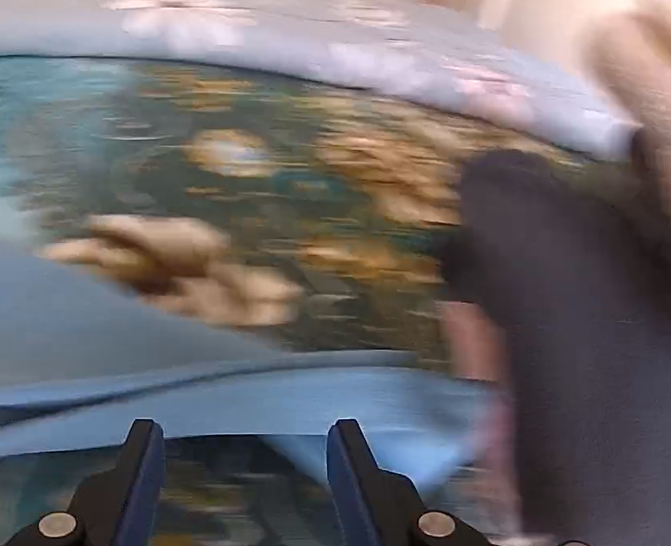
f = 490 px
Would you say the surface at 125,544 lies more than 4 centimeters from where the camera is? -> yes
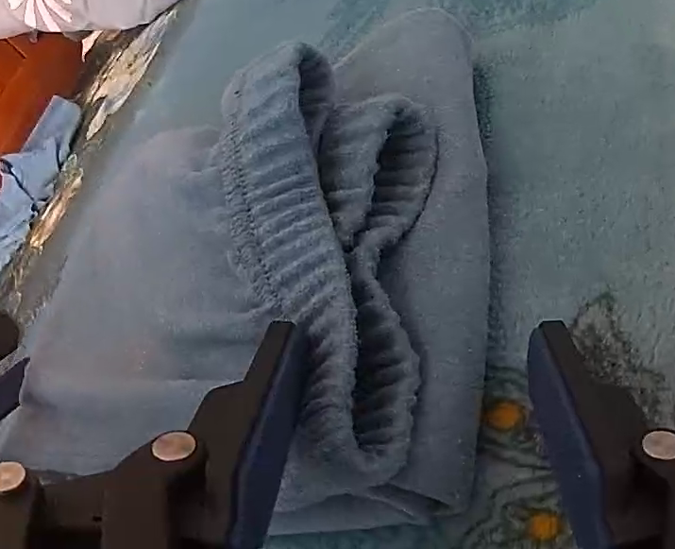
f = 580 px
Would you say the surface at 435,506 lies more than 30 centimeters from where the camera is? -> no
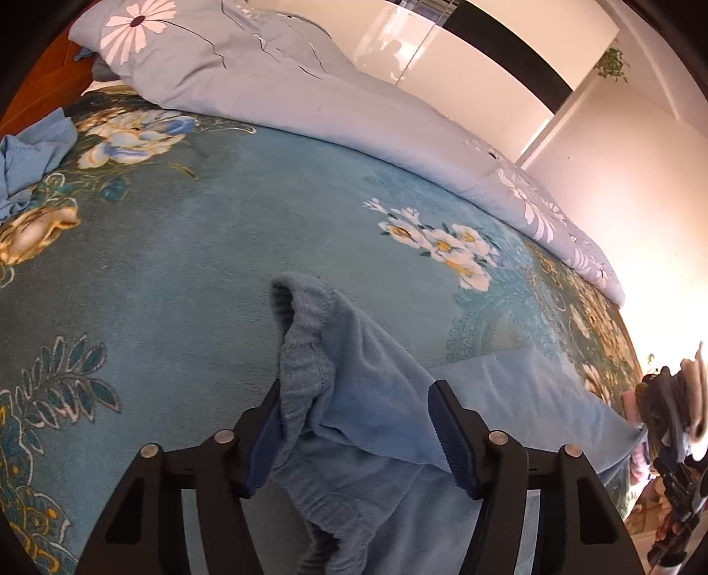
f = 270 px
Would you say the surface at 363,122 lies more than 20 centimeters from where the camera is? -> yes
